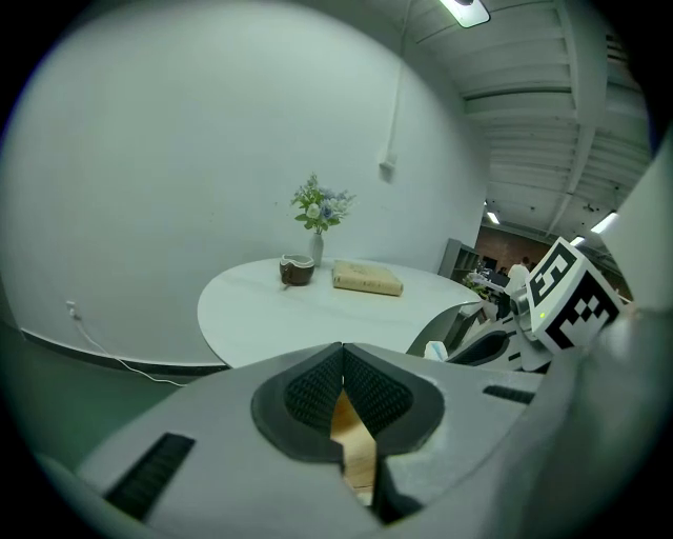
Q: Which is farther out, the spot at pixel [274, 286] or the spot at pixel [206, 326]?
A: spot at pixel [274, 286]
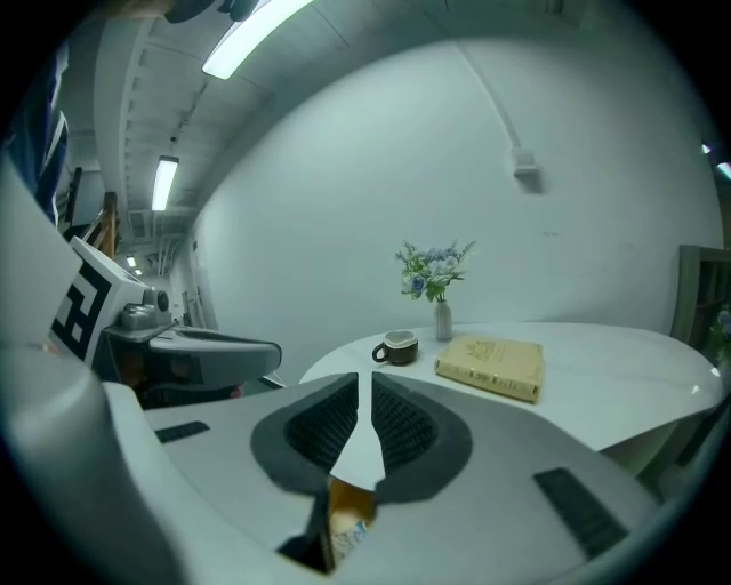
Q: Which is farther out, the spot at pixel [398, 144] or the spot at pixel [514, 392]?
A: spot at pixel [398, 144]
